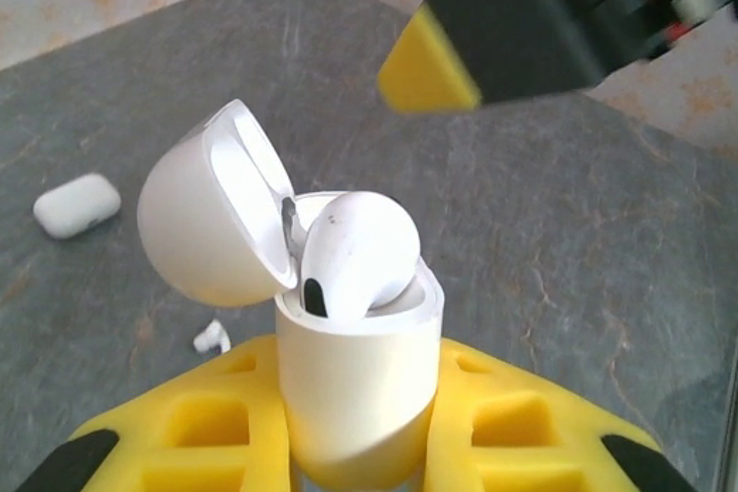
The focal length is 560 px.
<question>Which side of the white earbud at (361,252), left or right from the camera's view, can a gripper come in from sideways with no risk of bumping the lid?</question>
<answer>Right.</answer>
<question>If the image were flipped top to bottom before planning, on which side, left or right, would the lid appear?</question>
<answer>Left.</answer>
